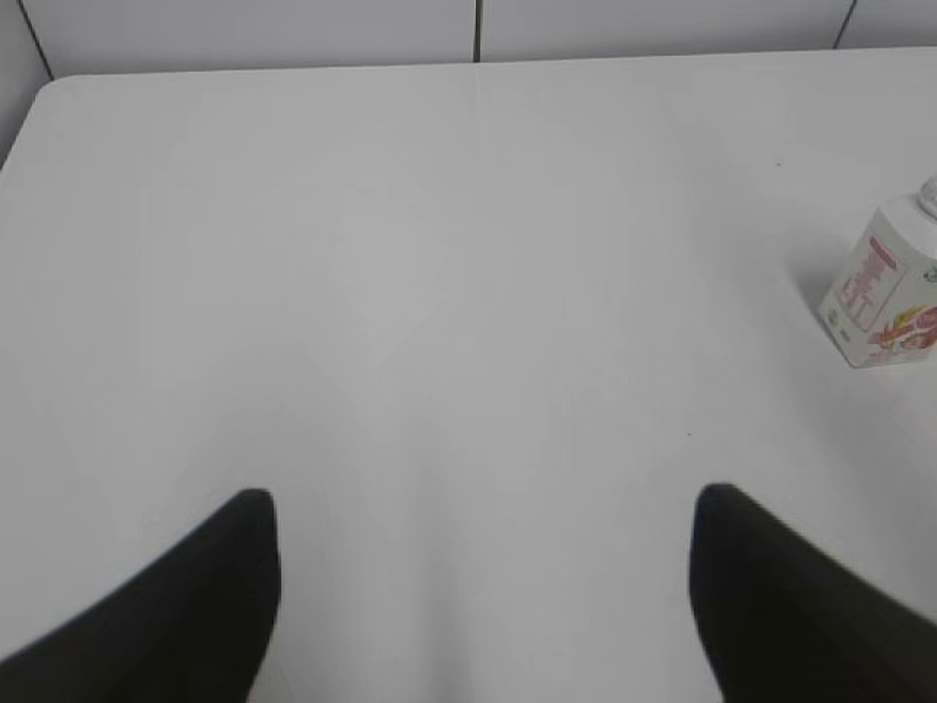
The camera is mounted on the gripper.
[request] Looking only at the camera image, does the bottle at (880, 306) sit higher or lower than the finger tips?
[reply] The bottle at (880, 306) is higher in the camera image.
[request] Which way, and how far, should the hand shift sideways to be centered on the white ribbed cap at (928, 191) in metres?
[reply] 0.251 m right or so.
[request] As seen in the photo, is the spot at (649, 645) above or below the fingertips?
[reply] The spot at (649, 645) appears below the fingertips in the photo.
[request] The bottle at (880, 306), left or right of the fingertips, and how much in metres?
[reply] That's 0.236 m right.
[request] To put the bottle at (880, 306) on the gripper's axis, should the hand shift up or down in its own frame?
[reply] Shift down.
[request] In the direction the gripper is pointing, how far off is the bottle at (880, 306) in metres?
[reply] 0.303 m along the approach axis.
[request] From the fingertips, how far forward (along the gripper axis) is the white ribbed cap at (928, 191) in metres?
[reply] 0.307 m or so.
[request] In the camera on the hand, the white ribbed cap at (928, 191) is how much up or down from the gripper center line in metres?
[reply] Target offset 0.002 m up.
